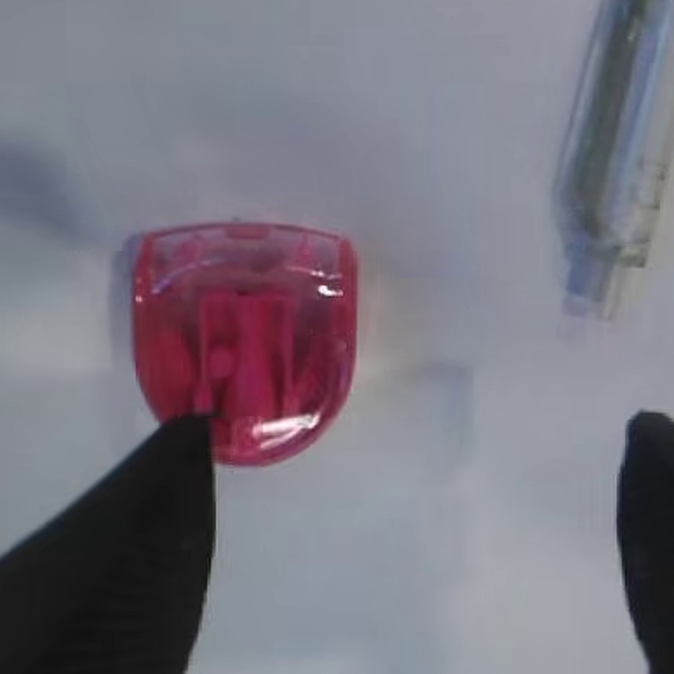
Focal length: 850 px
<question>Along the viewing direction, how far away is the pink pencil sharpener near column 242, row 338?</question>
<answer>5.6 in</answer>
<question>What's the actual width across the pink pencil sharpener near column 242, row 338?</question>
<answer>1.4 in</answer>
